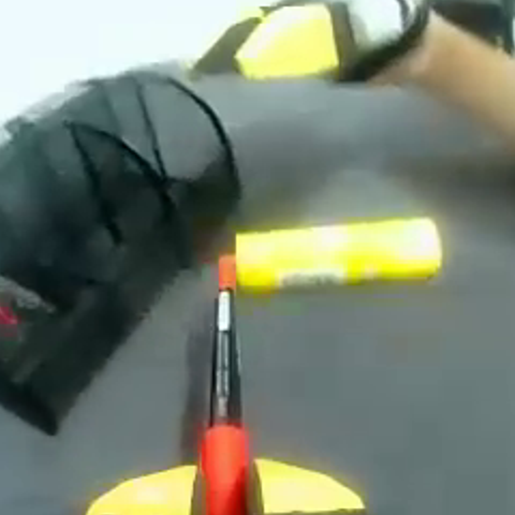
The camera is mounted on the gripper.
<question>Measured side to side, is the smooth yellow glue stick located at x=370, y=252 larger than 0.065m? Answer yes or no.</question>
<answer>no</answer>
